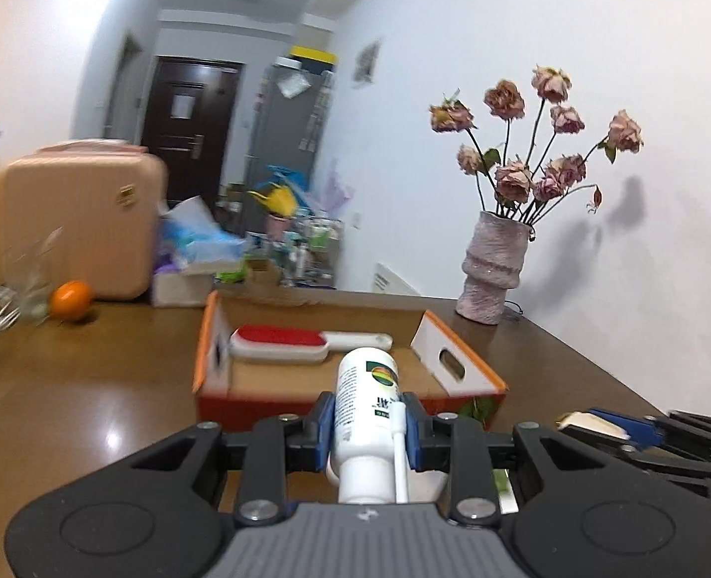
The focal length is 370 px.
The spot at 535,20 farther than the spot at 485,445 by, in mm? Tell me briefly.
782 millimeters.
how far away is the spot at 371,41 from the white spray bottle at pixel 366,401
[mm] Tell me briefly.
2672 millimeters
